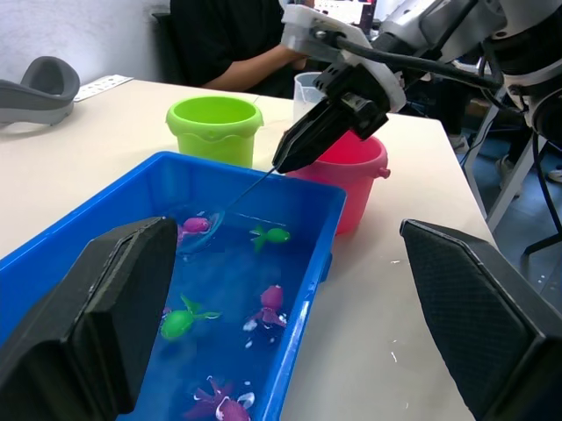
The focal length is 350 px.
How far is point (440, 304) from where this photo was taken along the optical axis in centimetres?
8.1

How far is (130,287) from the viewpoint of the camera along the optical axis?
0.07 metres

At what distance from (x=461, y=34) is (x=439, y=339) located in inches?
10.83

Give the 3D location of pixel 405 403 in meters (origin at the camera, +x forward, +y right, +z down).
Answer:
(0.237, 0.090, 0.137)

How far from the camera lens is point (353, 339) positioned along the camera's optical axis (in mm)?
274

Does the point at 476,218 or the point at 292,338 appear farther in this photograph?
the point at 476,218

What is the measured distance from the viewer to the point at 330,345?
268 mm

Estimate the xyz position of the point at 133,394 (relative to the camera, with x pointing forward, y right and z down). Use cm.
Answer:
(6.8, -2.8, 3.7)

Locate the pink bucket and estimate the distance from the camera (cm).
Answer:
(348, 167), 31.7 cm

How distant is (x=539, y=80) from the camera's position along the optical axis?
29.0 cm

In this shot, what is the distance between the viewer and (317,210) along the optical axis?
0.31 m

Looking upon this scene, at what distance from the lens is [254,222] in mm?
346

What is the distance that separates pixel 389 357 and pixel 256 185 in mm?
185

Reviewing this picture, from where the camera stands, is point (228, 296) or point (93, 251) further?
point (228, 296)

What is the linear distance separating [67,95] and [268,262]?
535 mm

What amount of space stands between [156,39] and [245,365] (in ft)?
3.62

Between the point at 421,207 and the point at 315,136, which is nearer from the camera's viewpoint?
the point at 315,136

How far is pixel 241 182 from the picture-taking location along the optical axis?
13.12 inches
